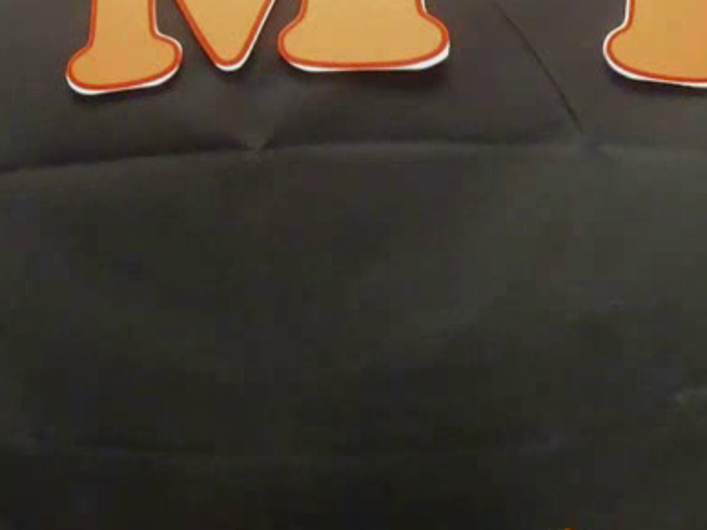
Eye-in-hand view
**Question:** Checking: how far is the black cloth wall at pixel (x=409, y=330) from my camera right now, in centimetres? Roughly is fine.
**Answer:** 58 cm

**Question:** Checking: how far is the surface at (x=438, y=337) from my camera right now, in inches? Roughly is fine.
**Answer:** 23 in

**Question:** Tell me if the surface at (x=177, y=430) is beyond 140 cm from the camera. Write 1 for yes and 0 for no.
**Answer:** 0

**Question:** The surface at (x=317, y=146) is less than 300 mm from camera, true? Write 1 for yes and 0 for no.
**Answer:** 0

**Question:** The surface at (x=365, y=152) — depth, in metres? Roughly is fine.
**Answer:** 0.54 m

